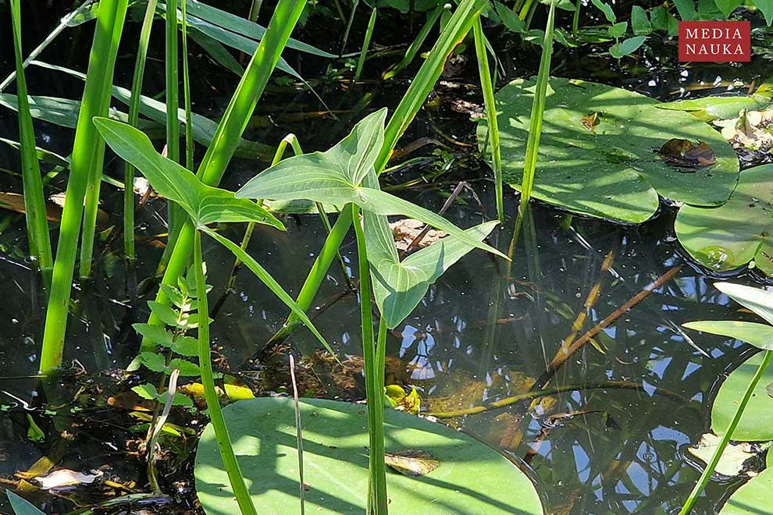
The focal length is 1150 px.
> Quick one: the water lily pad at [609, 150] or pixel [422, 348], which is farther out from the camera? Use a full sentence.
Of pixel [422, 348] and the water lily pad at [609, 150], the more remote from the camera is the water lily pad at [609, 150].
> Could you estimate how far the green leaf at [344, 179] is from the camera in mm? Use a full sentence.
Looking through the camera, the green leaf at [344, 179] is about 718 millimeters away.
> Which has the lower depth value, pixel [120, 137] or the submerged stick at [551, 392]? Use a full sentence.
Comparing pixel [120, 137] and the submerged stick at [551, 392], the smaller distance from the camera belongs to pixel [120, 137].
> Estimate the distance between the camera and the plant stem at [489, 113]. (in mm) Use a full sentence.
The distance between the camera and the plant stem at [489, 113] comes out to 1098 millimeters.
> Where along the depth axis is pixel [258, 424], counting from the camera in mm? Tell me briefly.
The camera sees pixel [258, 424] at a depth of 926 millimeters.
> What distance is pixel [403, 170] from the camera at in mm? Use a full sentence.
Relative to the camera, pixel [403, 170] sits at a depth of 1361 millimeters.
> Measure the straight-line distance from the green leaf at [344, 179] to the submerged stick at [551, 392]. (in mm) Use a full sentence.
Measured in 3D, the distance from the green leaf at [344, 179] to the submerged stick at [551, 392] is 406 millimeters.
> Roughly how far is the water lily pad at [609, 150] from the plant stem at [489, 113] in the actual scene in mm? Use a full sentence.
Going straight from the water lily pad at [609, 150] to the plant stem at [489, 113] covers 292 millimeters.
